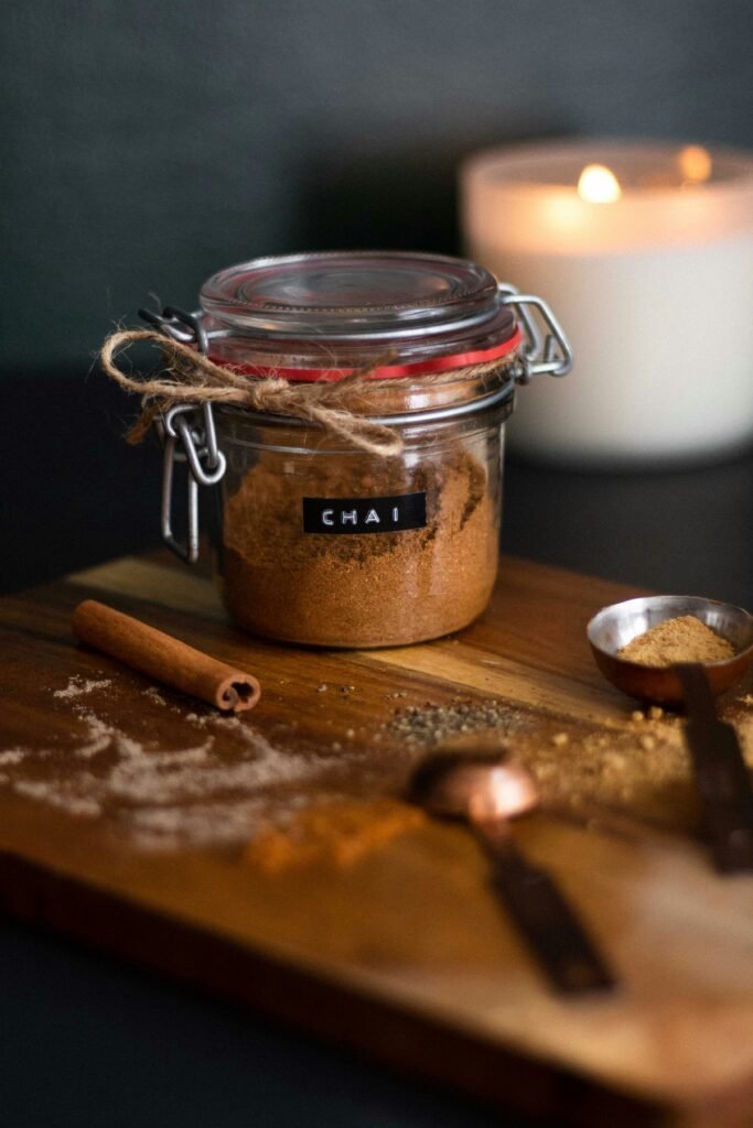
Operator: What distance is the spot at pixel column 695, row 647 from the camera at?
Robot: 64.9 cm
Operator: What distance is the jar with clamp lid located at column 357, row 437 from the camera at?
Robot: 63.4 cm
Operator: What distance is the copper measuring spoon located at column 511, row 868 from the camera at?
Robot: 55.7 cm
Operator: What distance is the jute twine from the camera at?
Robot: 63.5 cm
